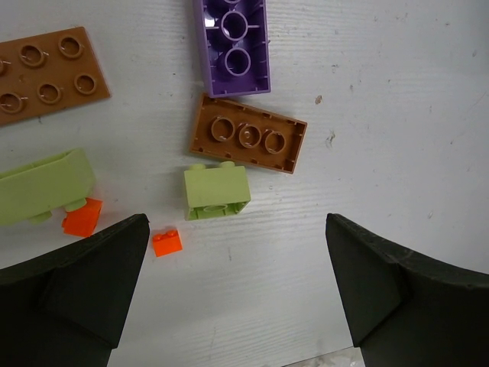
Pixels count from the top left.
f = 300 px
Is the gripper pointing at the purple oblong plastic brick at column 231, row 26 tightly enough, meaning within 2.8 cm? no
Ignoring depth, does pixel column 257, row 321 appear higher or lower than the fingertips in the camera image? lower
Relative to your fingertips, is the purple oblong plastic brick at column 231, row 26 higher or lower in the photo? higher
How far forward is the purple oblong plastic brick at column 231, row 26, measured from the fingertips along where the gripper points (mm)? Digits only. 69
